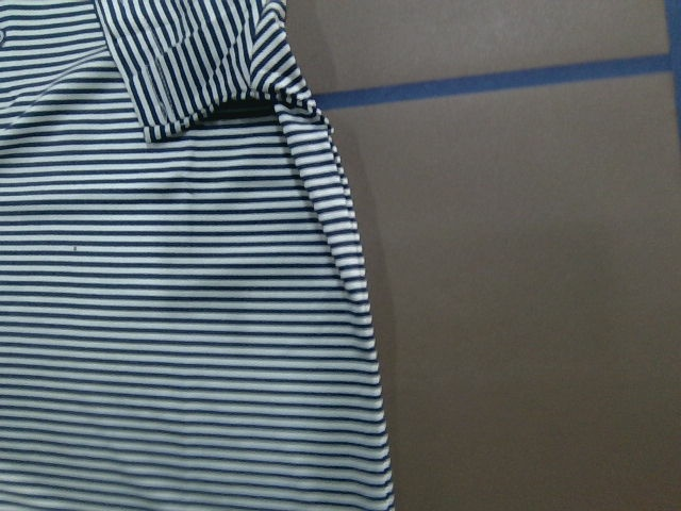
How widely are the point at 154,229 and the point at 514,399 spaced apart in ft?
0.708

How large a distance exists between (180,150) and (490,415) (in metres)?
0.222

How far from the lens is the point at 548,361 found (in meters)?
0.249

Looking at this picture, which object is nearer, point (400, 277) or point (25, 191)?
point (400, 277)

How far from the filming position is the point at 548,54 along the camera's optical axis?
0.850 ft

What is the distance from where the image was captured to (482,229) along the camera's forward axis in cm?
25.8

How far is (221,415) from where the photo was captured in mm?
270

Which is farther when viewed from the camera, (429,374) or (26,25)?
(26,25)

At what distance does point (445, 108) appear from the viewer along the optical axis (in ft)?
0.871

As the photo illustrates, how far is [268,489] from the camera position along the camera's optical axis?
0.867 feet

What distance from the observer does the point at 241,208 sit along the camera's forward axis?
27.4cm

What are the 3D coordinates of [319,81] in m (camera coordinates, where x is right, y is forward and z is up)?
(-0.012, 0.277, 0.097)

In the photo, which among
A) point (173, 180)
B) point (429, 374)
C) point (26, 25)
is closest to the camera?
point (429, 374)

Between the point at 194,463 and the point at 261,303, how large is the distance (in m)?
0.096

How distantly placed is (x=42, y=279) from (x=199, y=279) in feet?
0.326

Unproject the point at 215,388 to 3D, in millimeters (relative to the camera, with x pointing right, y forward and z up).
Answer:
(-70, 272, -74)

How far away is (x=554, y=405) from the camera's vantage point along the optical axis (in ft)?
0.811

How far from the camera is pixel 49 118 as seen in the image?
0.973ft

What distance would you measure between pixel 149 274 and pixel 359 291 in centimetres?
12.1

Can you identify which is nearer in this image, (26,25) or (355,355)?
(355,355)

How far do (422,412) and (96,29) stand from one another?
292 millimetres

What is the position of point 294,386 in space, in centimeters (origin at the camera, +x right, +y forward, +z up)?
(-2.6, 26.4, -7.1)

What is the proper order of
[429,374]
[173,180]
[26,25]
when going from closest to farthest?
[429,374], [173,180], [26,25]
